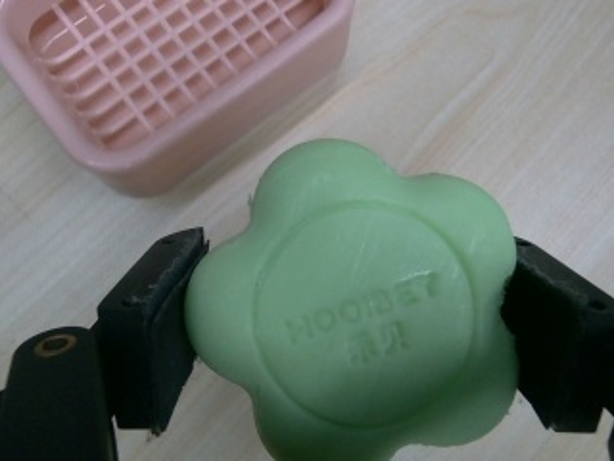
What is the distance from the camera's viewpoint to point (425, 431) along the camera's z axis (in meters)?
0.077

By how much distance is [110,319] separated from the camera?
0.068m

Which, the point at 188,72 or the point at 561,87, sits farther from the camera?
the point at 561,87

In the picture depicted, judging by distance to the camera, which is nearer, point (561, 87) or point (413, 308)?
point (413, 308)

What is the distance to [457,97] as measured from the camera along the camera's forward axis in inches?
7.18

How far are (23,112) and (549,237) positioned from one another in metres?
0.227

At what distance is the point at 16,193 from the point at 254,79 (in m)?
0.109

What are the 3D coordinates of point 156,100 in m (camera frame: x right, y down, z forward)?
(-0.057, -0.049, 0.157)

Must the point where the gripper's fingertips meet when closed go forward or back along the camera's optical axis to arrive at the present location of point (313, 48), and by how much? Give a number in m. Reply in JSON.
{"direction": "forward", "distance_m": 0.035}

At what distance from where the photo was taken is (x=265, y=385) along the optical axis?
0.075 m

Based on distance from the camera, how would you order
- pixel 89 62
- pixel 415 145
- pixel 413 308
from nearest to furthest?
pixel 413 308 → pixel 89 62 → pixel 415 145

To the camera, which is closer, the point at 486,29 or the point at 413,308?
the point at 413,308

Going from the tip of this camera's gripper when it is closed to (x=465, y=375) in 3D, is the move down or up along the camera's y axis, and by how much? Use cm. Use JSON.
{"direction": "down", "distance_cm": 1.9}

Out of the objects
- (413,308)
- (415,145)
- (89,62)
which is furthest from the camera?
(415,145)

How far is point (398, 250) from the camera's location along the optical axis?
0.239ft

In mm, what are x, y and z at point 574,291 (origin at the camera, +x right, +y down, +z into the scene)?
(46, 10, 72)

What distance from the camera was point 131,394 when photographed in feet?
0.231

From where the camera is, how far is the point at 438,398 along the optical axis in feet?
0.249

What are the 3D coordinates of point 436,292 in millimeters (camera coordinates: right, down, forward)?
(23, 11, 73)

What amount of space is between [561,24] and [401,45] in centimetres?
7.5

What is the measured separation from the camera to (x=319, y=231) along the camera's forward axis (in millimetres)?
73

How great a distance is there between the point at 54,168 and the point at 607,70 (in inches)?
9.63

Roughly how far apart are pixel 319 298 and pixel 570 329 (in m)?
0.043

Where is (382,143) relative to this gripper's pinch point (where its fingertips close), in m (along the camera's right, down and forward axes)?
(0.024, -0.045, 0.064)

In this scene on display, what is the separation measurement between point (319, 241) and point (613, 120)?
0.183m

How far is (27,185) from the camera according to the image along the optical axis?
167 mm

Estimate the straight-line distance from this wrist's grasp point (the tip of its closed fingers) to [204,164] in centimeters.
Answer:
8.5
